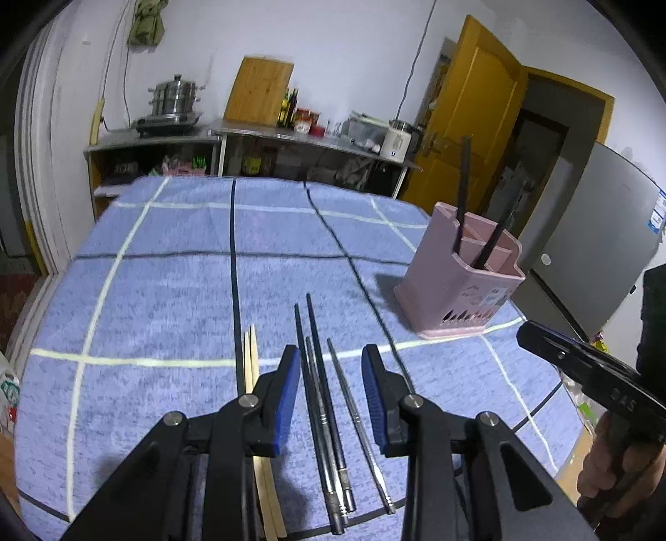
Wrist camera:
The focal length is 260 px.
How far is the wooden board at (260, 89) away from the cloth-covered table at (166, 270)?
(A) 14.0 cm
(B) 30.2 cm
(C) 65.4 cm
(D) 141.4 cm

(D)

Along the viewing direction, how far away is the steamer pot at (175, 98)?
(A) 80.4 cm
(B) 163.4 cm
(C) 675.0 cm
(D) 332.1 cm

(A)

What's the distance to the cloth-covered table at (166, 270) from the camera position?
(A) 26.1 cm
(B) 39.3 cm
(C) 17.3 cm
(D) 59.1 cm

(A)

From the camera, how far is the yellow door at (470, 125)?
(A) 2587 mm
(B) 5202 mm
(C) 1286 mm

(C)

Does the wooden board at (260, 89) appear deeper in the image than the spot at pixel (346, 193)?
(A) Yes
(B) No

(A)

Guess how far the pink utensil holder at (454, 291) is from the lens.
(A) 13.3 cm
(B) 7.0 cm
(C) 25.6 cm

(C)

